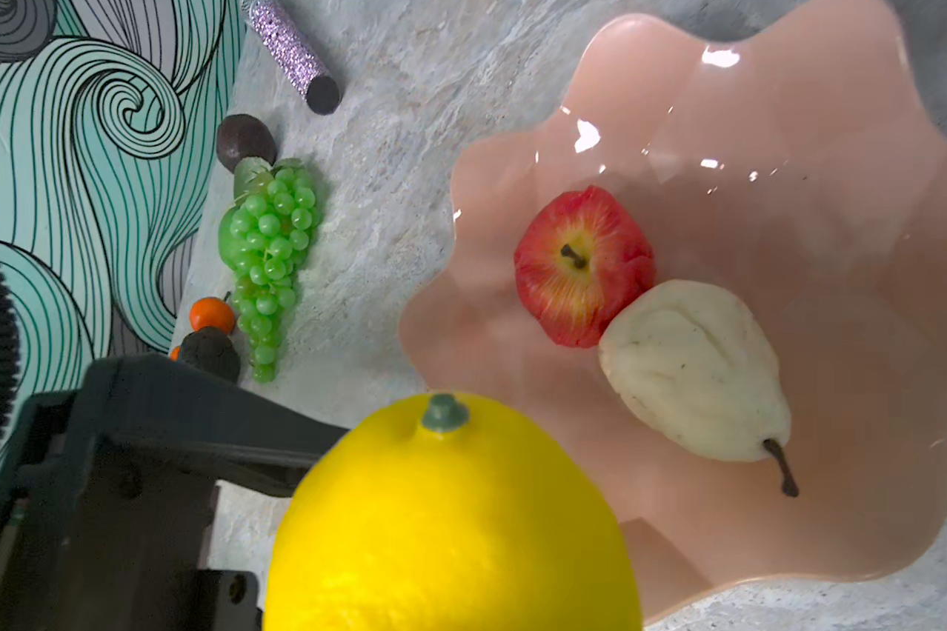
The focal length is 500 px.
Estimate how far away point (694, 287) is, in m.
0.199
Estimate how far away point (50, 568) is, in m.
0.099
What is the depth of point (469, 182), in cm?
28.9
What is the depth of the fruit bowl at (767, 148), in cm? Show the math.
Physical size ≈ 22.8 cm
Edge pixels: (566, 93), (946, 510)
Apparent size = √((946 - 566)² + (510 - 93)²) = 564 px
Depth = focal length × physical size / apparent size = 500 × 22.8 / 564 = 20.2 cm
